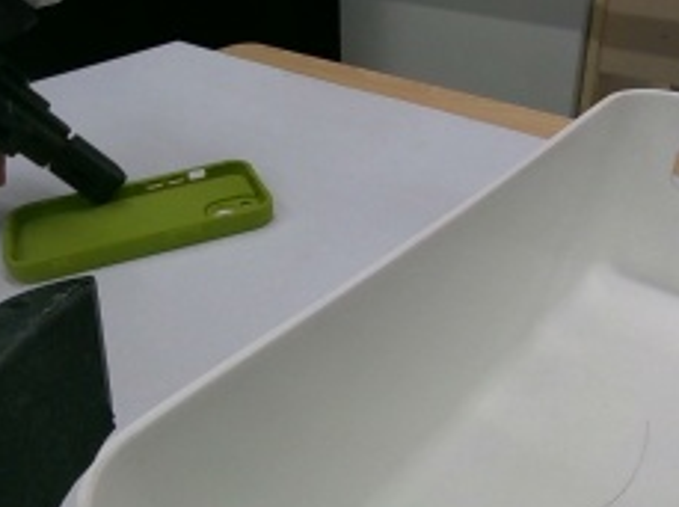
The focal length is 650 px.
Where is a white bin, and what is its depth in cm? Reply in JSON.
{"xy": [461, 449], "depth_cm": 23.8}
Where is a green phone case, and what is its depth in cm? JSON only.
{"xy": [188, 206], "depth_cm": 40.3}
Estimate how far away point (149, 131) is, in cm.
52.0
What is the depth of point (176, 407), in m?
0.137
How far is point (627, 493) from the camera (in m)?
0.219
